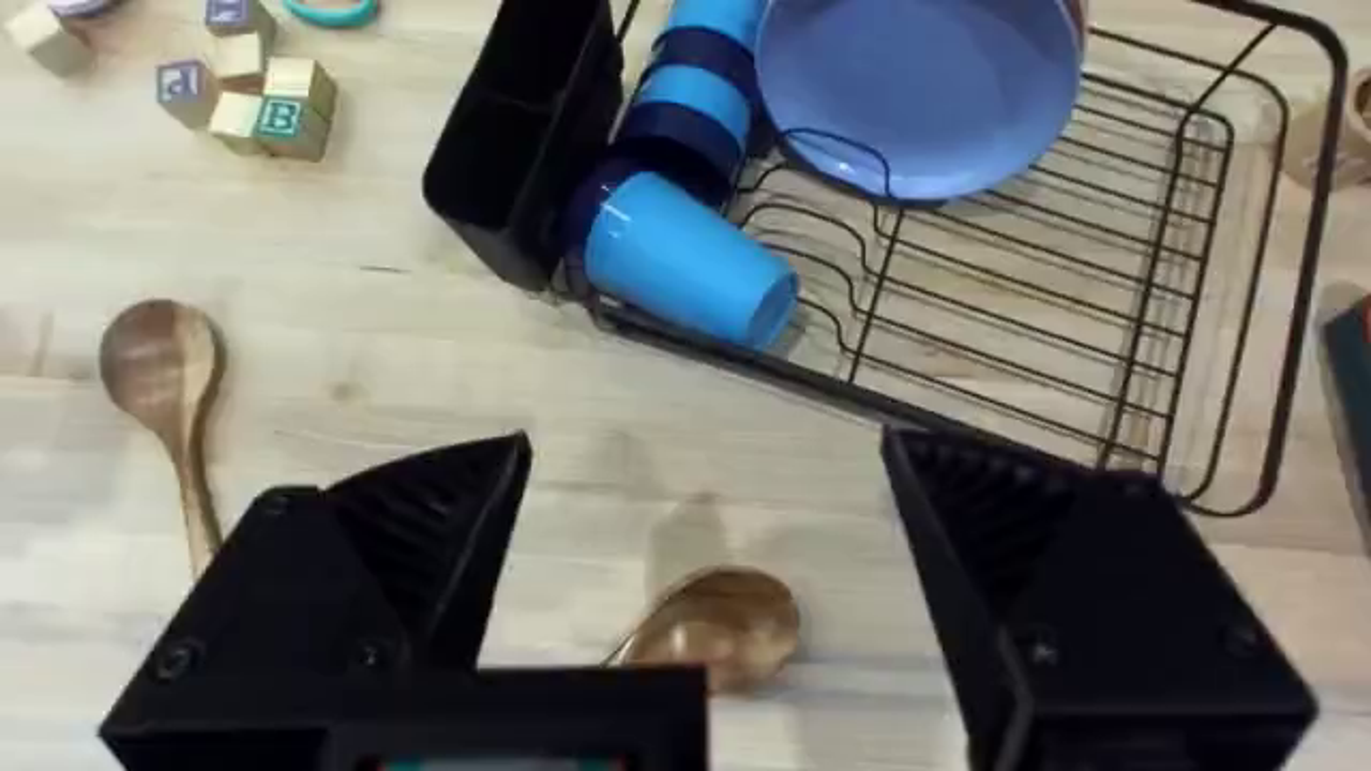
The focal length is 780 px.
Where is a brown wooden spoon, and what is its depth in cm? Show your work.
Pixel: (720, 622)
Opposite edges: (654, 610), (795, 646)
Apparent size = sqrt((795 - 654)^2 + (646 - 610)^2) = 146 px
Real size ≈ 8.1 cm
Depth = focal length * real size / apparent size = 780 * 8.1 / 146 = 43.3 cm
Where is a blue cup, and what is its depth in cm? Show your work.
Pixel: (669, 255)
Opposite edges: (570, 205), (793, 309)
Apparent size = sqrt((793 - 570)^2 + (309 - 205)^2) = 246 px
Real size ≈ 13.3 cm
Depth = focal length * real size / apparent size = 780 * 13.3 / 246 = 42.2 cm
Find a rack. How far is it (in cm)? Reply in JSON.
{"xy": [1025, 318], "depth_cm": 50.6}
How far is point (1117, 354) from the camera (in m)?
0.499
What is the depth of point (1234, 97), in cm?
54.3
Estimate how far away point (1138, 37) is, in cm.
55.4
